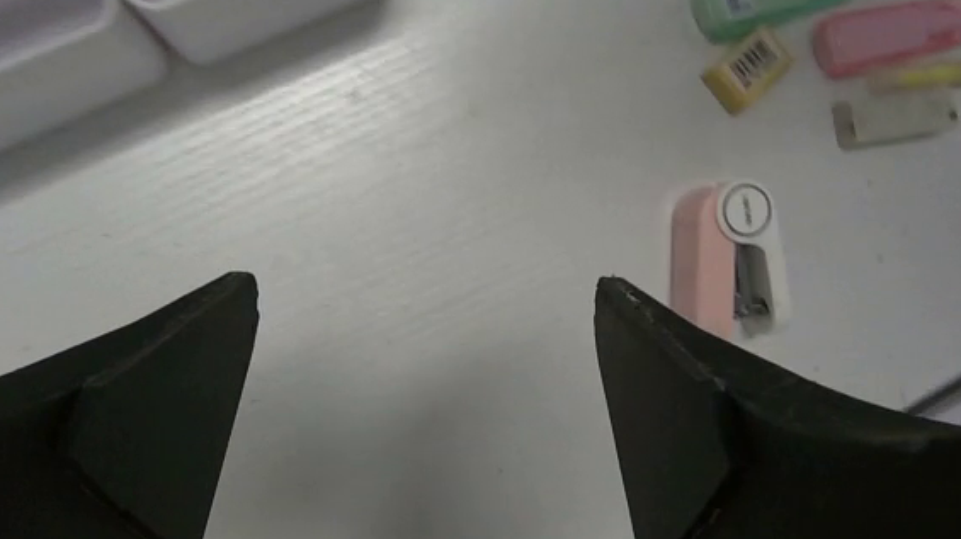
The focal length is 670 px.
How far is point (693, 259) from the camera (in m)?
0.269
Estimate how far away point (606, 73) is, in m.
0.285
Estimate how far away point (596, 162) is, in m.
0.283
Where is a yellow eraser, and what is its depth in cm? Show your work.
Location: (756, 63)
Edges: (718, 97), (779, 44)
Span in the image = sqrt((779 - 718)**2 + (97 - 44)**2) = 81 px
Physical span ~ 3.5 cm
Distance = focal length * physical span / span in the image = 670 * 3.5 / 81 = 29.0 cm
